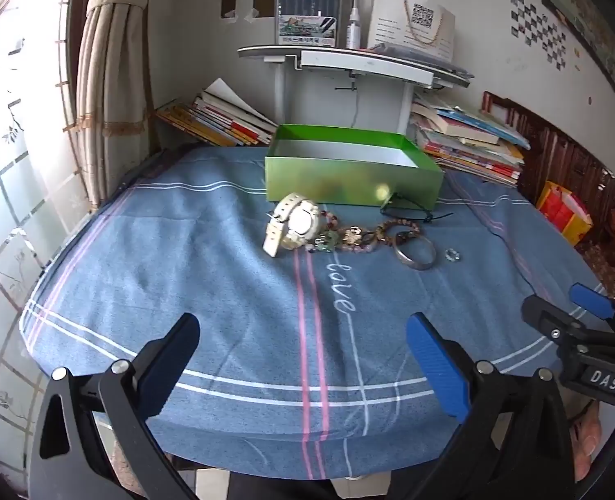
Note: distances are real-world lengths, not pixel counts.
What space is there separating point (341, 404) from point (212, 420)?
9.9cm

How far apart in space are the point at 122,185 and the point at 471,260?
62.9 cm

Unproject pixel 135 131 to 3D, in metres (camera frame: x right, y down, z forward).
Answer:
(-0.344, -0.235, 0.376)

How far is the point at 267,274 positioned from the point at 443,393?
0.709 feet

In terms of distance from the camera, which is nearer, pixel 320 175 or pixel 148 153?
pixel 320 175

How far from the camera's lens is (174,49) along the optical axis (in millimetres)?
460

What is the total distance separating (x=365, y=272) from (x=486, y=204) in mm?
369

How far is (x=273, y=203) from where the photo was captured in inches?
14.80

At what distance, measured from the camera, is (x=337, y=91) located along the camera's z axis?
0.612 m

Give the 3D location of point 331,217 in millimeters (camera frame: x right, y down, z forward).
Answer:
(34, -44, 346)

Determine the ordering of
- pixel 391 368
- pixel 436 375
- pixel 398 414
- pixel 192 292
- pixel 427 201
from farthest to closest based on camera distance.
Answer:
pixel 427 201 > pixel 192 292 > pixel 391 368 > pixel 398 414 > pixel 436 375

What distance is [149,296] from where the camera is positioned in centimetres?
22.7

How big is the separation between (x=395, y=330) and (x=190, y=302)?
201mm

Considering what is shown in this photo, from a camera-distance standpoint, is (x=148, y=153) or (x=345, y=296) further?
(x=148, y=153)

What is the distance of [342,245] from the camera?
0.302 m

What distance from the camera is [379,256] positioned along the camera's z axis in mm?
295

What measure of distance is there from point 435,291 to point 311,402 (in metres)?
0.180

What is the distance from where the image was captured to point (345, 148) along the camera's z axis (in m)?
0.505

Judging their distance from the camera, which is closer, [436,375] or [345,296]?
[436,375]

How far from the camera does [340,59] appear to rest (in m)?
0.334

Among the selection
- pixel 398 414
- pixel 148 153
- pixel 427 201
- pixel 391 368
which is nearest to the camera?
pixel 398 414

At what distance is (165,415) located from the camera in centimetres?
14.3

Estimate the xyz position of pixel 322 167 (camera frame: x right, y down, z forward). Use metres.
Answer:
(0.021, -0.114, 0.337)
